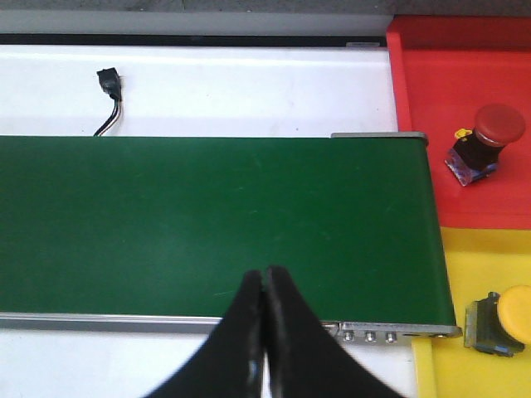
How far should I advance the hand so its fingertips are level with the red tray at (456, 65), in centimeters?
38.0
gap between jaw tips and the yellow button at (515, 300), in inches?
8.9
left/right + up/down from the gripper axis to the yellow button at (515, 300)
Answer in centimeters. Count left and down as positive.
[-16.1, 9.1]
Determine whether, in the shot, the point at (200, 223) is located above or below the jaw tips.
above
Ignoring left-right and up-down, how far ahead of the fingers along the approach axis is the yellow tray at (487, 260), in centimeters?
21.5
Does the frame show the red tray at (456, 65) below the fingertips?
no
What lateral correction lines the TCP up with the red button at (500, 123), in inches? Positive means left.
-7.3
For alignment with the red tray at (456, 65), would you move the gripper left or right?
right
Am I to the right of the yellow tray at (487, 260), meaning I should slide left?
no
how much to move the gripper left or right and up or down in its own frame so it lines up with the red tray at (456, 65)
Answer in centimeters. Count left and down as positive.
[-20.9, -3.9]
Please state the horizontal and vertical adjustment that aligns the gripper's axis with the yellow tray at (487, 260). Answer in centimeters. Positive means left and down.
[-18.9, 11.1]
